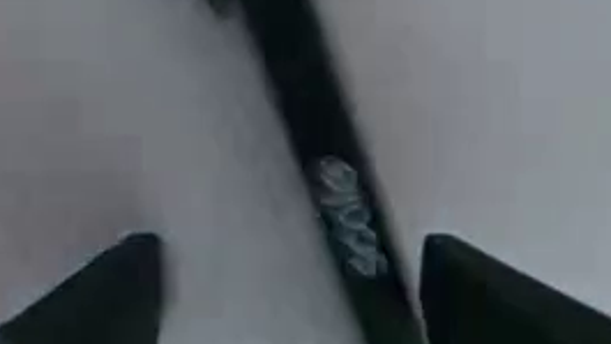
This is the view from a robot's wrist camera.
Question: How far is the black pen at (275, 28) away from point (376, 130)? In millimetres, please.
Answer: 25

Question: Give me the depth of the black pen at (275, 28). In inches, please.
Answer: 4

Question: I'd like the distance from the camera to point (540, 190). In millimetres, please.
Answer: 136

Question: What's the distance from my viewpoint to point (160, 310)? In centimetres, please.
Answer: 10

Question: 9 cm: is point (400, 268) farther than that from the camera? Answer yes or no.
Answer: Yes

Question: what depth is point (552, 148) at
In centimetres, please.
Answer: 13

